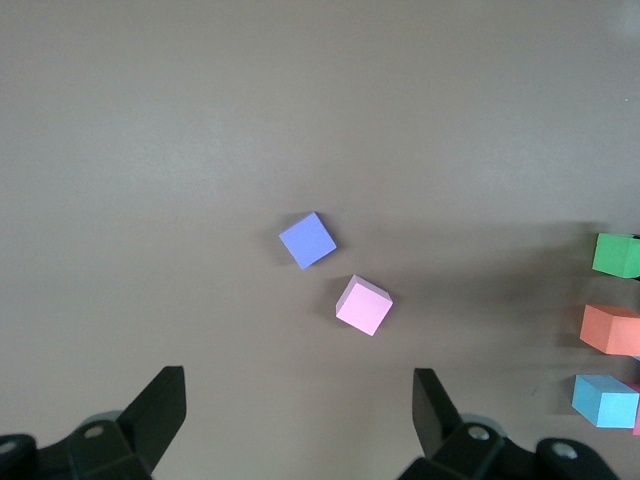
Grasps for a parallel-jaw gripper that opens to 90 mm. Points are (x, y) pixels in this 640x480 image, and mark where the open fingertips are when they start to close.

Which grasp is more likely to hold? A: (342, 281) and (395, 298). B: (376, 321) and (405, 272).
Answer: A

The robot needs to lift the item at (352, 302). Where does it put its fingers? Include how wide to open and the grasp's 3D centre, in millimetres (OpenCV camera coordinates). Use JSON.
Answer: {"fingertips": [[345, 325], [376, 277]], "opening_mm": 90, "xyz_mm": [58, 90, 599]}

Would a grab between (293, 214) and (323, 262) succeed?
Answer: Yes

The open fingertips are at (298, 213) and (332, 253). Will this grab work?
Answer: Yes

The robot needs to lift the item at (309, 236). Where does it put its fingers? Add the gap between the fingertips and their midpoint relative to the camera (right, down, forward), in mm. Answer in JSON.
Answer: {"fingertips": [[286, 253], [331, 223]], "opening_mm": 82, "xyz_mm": [-22, -9, 585]}

